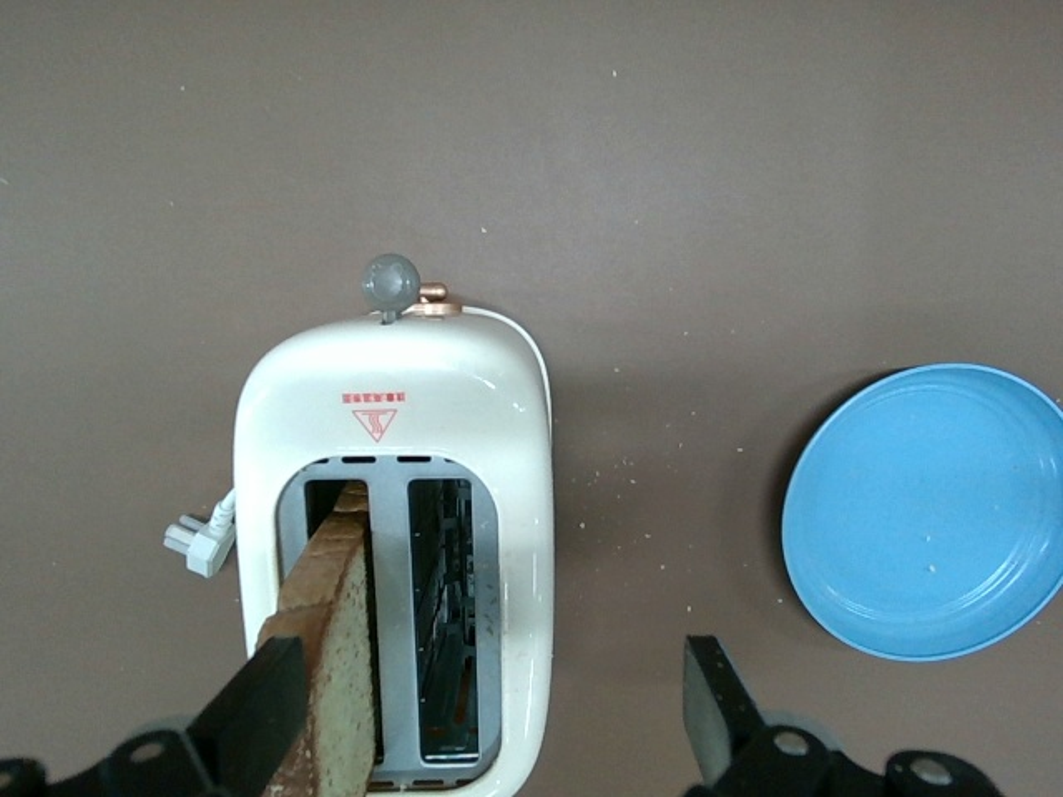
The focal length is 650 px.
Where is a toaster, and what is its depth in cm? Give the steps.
Pixel: (416, 399)
Opposite edges: (238, 526), (552, 526)
Span in the image = 552 - 238 = 314 px
Real span ≈ 12.7 cm
Distance = focal length · real span / span in the image = 650 · 12.7 / 314 = 26.3 cm
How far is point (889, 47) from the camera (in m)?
0.378
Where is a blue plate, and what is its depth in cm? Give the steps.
Pixel: (924, 510)
Opposite edges: (922, 367), (922, 660)
Span in the image = 660 - 367 = 293 px
Real span ≈ 19.6 cm
Distance = focal length · real span / span in the image = 650 · 19.6 / 293 = 43.5 cm
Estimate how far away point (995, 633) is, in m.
0.422
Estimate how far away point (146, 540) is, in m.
0.424
